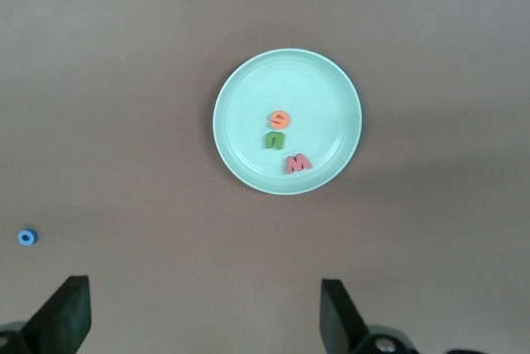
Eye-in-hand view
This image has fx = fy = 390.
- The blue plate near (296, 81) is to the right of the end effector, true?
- Yes.
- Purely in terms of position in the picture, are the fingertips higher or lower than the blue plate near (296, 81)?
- Lower.
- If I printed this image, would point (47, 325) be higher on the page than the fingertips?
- No.
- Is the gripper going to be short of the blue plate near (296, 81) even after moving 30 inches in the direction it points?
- No.
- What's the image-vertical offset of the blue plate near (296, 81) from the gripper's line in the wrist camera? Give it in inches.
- Up 4.0 inches.
